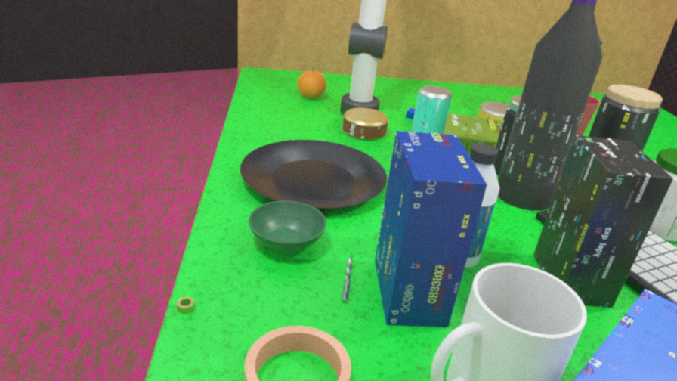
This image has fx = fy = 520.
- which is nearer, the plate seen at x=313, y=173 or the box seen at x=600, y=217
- The box
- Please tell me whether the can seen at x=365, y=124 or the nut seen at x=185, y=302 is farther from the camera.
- The can
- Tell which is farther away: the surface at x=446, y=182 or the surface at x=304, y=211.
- The surface at x=304, y=211
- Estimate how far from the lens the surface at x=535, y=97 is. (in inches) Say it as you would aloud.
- Twenty-eight inches
